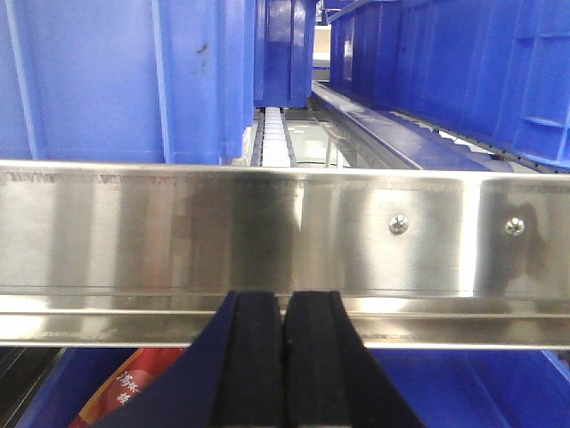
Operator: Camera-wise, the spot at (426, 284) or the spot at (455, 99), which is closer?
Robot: spot at (426, 284)
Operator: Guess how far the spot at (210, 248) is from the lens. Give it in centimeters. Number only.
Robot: 22.5
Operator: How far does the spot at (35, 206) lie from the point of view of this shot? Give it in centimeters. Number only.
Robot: 21.8
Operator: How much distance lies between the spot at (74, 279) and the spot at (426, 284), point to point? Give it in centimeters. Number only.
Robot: 18.2
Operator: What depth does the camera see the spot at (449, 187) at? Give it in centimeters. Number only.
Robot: 21.5
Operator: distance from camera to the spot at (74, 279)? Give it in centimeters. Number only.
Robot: 22.7
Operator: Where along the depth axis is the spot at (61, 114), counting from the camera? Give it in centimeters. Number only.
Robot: 23.5
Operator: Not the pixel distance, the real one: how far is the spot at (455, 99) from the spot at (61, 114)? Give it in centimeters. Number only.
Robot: 37.0
